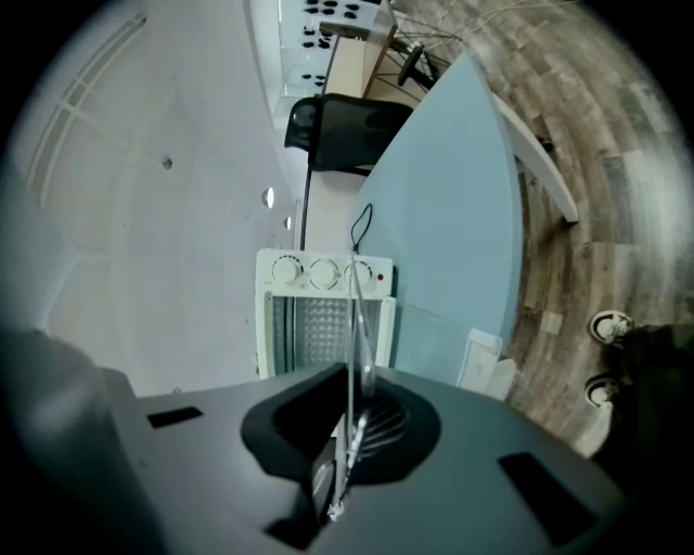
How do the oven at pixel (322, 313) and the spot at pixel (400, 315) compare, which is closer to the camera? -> The spot at pixel (400, 315) is closest.
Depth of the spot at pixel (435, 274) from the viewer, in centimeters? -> The camera is 23.9 cm from the spot at pixel (435, 274).
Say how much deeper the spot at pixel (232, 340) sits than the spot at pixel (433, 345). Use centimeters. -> The spot at pixel (232, 340) sits 341.2 cm further back.
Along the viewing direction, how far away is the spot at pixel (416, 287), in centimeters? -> I'd estimate 28.1 cm.
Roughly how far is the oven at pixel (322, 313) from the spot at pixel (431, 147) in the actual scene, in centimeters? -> Around 52.0 cm.
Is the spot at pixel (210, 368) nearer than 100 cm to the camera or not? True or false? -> false
